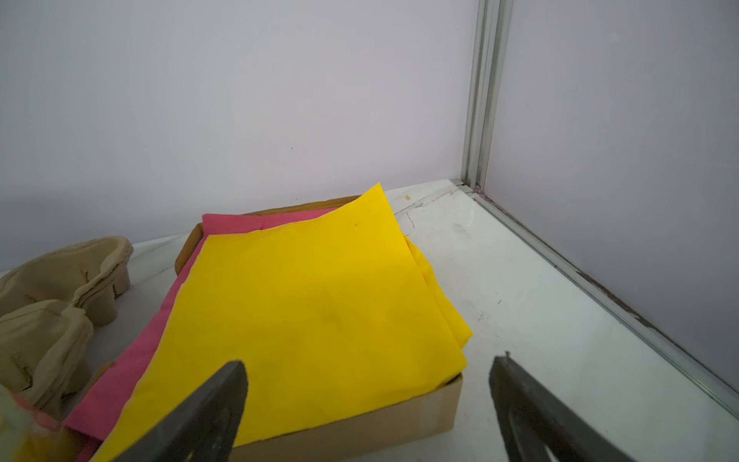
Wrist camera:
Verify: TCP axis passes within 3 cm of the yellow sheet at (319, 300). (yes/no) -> No.
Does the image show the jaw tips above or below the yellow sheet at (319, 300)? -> Below.
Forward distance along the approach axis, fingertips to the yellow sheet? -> 9.1 cm.
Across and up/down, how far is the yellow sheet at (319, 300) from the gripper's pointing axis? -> 3.3 cm to the left and 5.1 cm down.
